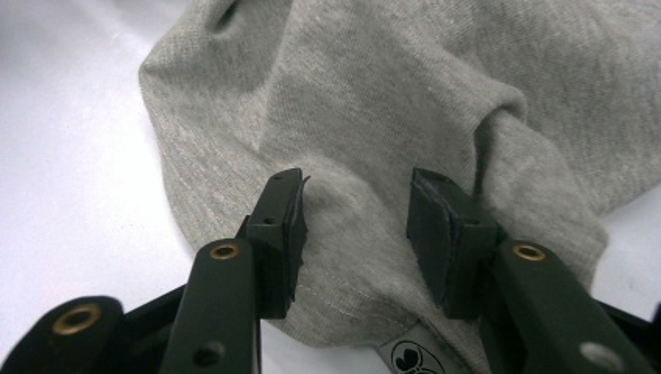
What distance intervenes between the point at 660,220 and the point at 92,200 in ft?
0.67

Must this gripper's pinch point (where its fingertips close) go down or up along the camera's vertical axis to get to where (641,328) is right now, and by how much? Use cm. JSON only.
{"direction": "down", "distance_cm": 1.8}

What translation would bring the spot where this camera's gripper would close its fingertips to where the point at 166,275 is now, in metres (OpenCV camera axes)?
(-0.068, 0.026, 0.010)

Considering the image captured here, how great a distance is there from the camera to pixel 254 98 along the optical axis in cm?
12.8

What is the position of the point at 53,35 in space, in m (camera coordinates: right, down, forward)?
(-0.158, -0.087, 0.193)

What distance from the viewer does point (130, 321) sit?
0.06 meters

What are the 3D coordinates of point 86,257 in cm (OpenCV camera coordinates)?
(-9.5, 2.8, 13.2)

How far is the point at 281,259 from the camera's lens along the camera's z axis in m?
0.07

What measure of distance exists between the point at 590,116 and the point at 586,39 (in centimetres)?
2.1

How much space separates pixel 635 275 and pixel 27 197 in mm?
229

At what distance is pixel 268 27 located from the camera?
0.13 metres

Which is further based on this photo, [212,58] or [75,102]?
[75,102]

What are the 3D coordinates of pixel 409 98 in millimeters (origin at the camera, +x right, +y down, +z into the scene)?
(19, -21, 81)

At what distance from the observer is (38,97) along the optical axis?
0.17 m

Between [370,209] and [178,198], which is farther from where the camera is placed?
[178,198]

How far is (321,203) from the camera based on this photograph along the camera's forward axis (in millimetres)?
98

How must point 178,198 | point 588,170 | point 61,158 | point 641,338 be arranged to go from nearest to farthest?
point 641,338 → point 588,170 → point 178,198 → point 61,158

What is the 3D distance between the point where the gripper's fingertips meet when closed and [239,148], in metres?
0.05

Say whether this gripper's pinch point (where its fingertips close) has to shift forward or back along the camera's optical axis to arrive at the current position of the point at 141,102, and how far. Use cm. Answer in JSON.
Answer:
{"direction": "forward", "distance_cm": 4.7}

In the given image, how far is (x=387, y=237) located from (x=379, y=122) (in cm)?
3.2

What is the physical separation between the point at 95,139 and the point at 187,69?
63mm

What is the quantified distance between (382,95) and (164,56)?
9.6cm

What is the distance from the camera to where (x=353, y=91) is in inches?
3.55

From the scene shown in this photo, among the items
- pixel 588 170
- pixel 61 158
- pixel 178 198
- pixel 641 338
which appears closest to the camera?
pixel 641 338

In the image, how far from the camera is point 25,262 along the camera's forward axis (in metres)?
0.14

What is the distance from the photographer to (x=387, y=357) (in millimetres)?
86

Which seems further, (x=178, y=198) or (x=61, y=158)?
(x=61, y=158)
